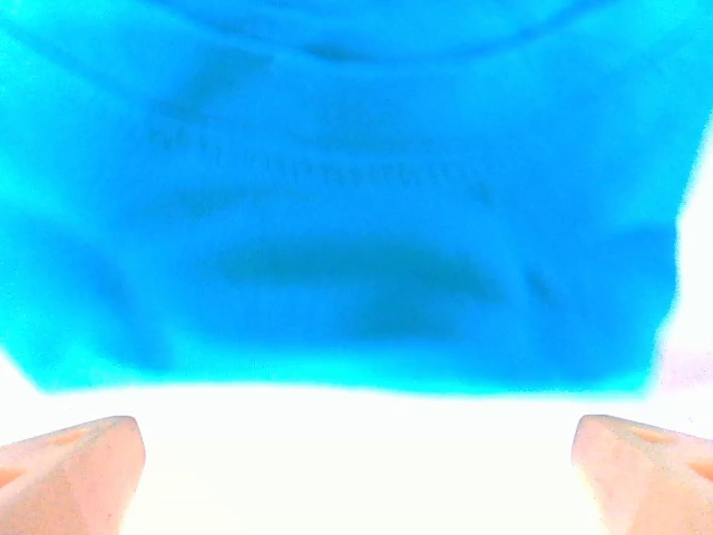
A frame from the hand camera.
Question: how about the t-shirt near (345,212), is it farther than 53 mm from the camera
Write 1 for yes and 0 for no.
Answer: 1

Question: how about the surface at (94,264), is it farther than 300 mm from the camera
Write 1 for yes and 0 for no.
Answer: 0

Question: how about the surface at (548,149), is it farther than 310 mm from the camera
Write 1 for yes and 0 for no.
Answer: 0

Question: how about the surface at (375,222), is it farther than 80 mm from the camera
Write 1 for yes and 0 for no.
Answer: 1

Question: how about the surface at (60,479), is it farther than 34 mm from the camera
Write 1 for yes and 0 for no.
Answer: 1

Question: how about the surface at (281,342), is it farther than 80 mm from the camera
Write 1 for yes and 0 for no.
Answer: 1

